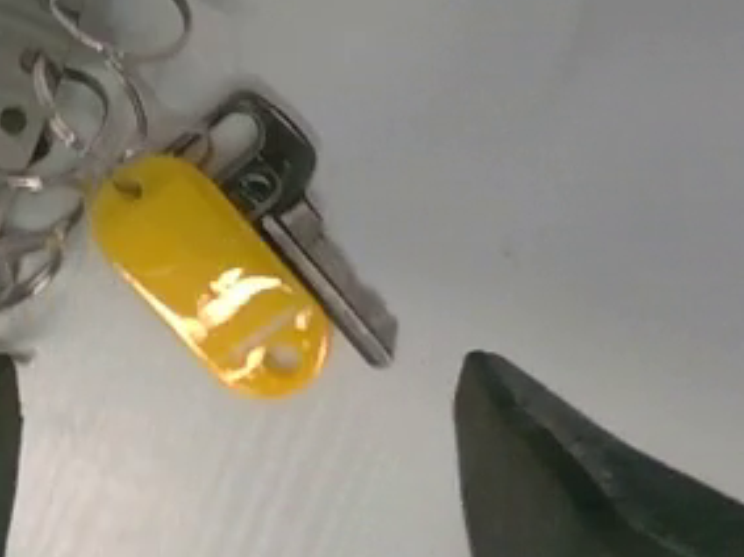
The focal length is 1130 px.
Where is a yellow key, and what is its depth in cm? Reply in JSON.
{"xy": [187, 253], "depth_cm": 18.5}
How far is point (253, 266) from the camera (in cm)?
18.6
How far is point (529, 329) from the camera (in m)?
0.192
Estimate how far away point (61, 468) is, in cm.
19.7
